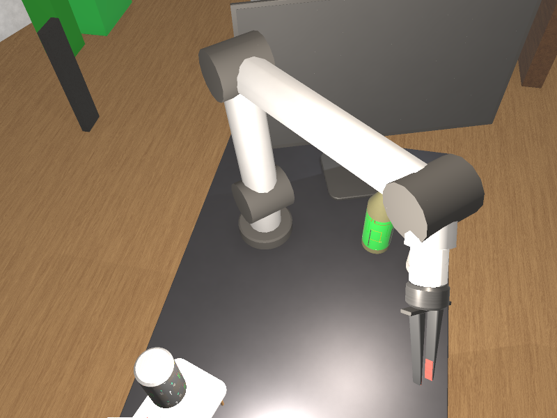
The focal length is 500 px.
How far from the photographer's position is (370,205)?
1053 millimetres

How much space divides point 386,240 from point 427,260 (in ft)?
1.29

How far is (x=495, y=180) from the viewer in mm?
2516

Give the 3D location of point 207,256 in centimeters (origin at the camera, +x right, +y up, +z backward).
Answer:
(-16.6, -11.0, -116.5)

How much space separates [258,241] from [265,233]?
27 millimetres

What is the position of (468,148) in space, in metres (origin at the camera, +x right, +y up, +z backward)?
(1.021, 0.327, -2.665)

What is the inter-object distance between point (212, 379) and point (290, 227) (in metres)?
0.40

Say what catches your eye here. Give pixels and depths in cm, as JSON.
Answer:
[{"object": "can", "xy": [160, 377], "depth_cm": 80.0}, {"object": "monitor", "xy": [392, 63], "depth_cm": 104.2}, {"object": "bottle", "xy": [377, 226], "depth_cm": 107.3}]

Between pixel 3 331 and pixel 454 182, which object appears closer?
pixel 454 182

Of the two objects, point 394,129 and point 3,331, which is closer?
point 394,129

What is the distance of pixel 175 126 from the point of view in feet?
9.37

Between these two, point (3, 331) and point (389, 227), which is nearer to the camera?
point (389, 227)

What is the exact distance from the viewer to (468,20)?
98.4 centimetres

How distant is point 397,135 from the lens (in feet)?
9.00

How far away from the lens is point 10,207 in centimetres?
252.3

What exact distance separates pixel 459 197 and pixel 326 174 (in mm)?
620

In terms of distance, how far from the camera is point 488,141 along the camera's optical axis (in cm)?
269.2

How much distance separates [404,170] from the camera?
2.371 feet
